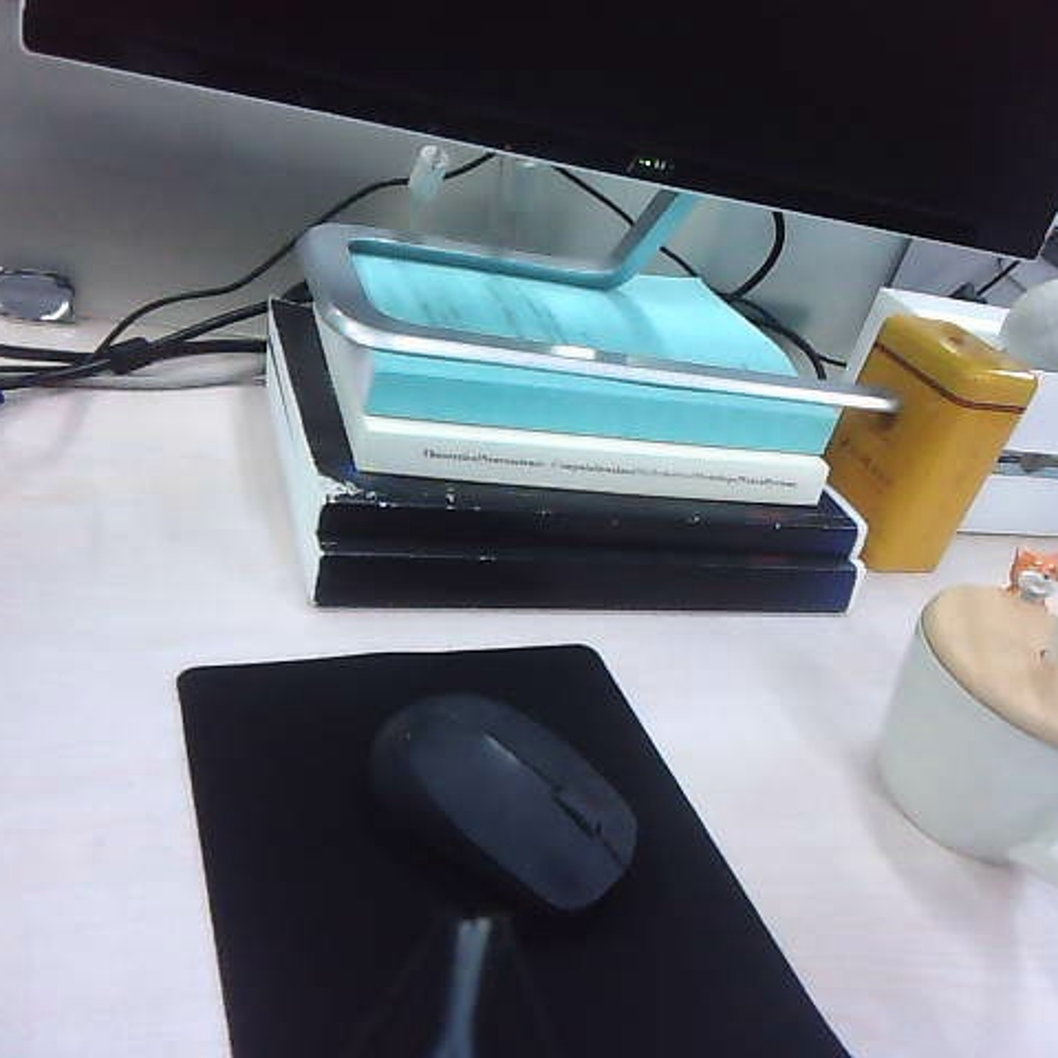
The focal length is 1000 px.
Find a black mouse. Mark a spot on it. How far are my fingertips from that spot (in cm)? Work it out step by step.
Where the fingertips would meet: pixel (471, 932), depth ≈ 9.5 cm
Black mouse: pixel (501, 799), depth ≈ 32.8 cm
Forward = object depth − fingertip depth = 32.8 − 9.5 = 23.3 cm
Right of the fingertips ≈ -1.3 cm
Down from the fingertips ≈ 5.0 cm
Straight-line distance = √(forward² + right² + down²) = √(23.3² + (-1.3)² + 5.0²) = 23.9 cm
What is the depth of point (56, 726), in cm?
34.6
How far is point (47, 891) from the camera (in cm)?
29.6
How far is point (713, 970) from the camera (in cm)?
33.0
